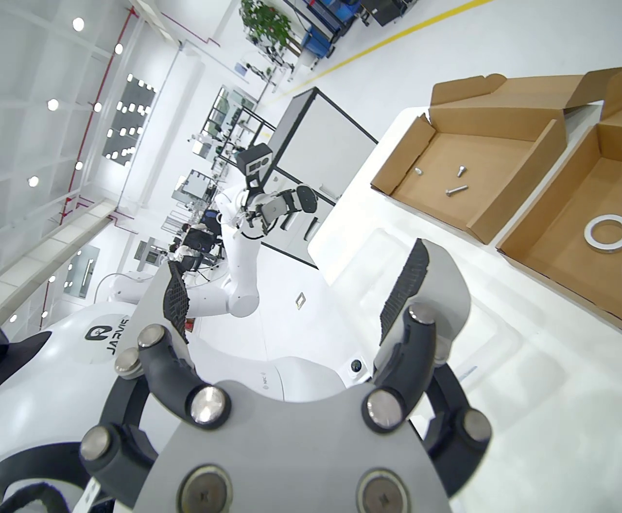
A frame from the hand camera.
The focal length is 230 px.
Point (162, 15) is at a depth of 3.6 metres.
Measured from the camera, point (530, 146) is 0.4 metres away.
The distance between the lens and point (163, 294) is 0.1 metres.
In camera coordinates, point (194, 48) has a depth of 4.1 metres.
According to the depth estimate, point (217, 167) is 4.8 metres from the camera.
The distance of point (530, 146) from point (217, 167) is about 5.1 metres.
